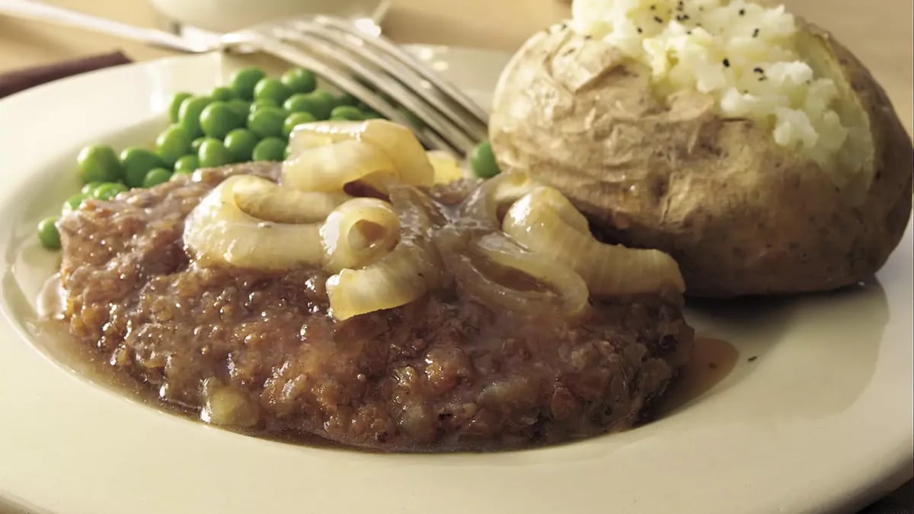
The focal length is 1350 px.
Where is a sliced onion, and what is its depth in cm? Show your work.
Location: (586, 253)
Edges: (509, 209), (681, 291)
Span in the image = √((681 − 509)² + (291 − 209)²) = 191 px
Physical span ≈ 4.0 cm
Distance = focal length × physical span / span in the image = 1350 × 4.0 / 191 = 28.3 cm
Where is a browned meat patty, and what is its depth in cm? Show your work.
Location: (358, 357)
Edges: (65, 288), (659, 394)
Span in the image = √((659 − 65)² + (394 − 288)²) = 603 px
Physical span ≈ 11.9 cm
Distance = focal length × physical span / span in the image = 1350 × 11.9 / 603 = 26.6 cm
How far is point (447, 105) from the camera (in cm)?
38.3
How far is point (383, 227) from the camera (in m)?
0.275
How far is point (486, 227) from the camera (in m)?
0.288
